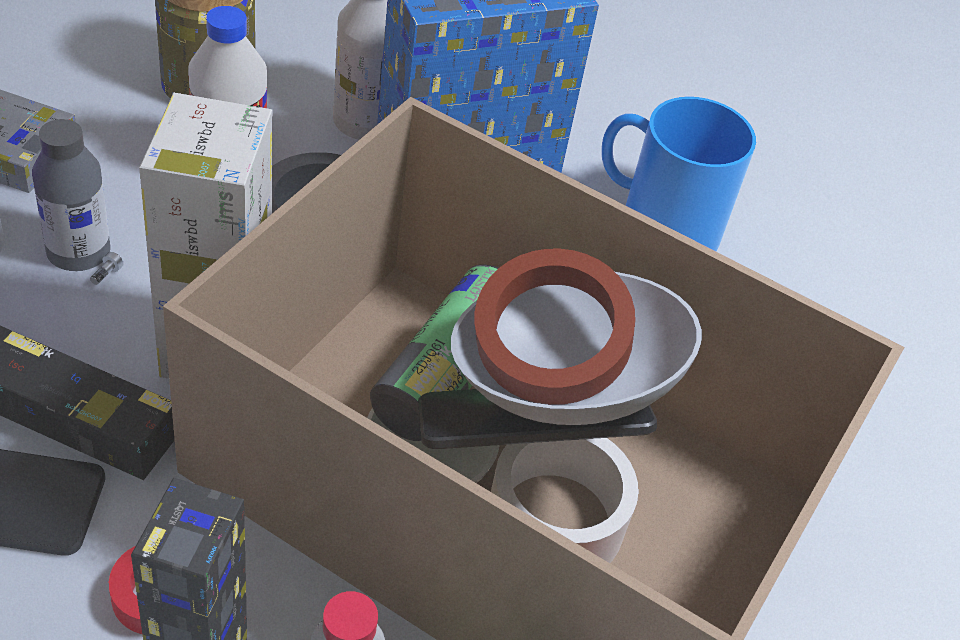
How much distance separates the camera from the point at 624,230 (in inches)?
34.63

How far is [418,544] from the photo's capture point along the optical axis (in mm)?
768

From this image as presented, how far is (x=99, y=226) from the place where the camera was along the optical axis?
984 mm

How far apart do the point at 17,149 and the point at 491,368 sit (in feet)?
1.554

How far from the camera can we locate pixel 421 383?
85.8cm

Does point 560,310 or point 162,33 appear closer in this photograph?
point 560,310

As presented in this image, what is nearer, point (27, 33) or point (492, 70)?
point (492, 70)

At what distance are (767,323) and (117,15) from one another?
70.9 cm

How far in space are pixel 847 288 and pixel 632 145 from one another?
0.236 m

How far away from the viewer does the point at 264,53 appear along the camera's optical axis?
3.974 ft

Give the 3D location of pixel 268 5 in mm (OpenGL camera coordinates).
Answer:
(-207, 308, -1262)

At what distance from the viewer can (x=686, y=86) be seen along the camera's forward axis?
125.8 cm

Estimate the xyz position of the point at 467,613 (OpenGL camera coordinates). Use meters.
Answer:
(-0.008, -0.179, -0.786)

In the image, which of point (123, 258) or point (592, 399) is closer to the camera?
point (592, 399)

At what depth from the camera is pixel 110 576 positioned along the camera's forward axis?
2.654ft

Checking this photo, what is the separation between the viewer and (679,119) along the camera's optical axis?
107.7 cm

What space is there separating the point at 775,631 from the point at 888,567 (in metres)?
0.107

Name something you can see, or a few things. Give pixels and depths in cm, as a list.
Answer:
- mug (681, 180): 102.2 cm
